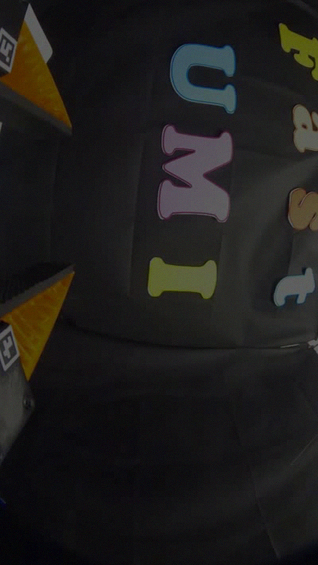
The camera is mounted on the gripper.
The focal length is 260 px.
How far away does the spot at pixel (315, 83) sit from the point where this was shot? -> 848 millimetres
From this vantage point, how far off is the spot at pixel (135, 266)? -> 981 millimetres
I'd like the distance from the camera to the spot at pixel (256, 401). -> 903 millimetres
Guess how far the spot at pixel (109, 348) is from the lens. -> 1030 millimetres
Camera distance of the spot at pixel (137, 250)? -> 963 millimetres
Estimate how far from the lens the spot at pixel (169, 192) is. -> 910 millimetres
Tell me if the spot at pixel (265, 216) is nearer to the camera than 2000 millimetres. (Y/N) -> Y
